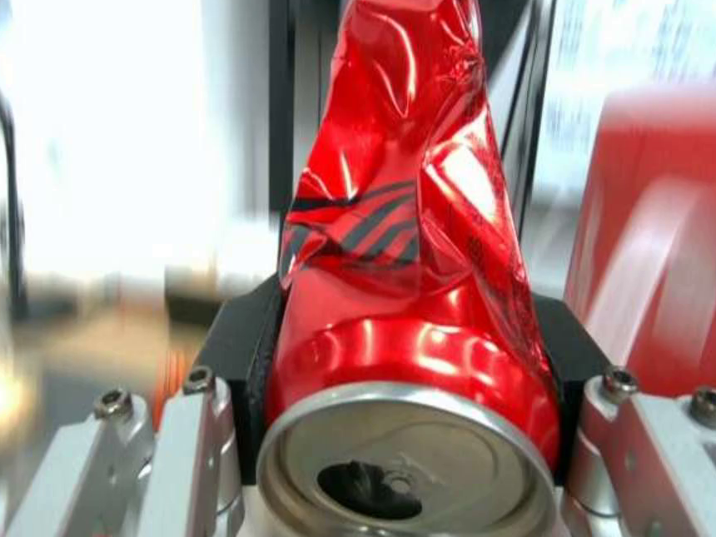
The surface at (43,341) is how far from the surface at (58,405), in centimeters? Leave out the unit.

18.9

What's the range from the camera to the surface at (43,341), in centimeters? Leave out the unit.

63.7

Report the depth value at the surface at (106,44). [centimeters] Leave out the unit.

75.2

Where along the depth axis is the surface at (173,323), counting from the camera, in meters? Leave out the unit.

0.683

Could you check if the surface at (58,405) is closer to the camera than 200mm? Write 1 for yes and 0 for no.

0

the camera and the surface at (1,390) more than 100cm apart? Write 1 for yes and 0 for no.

0

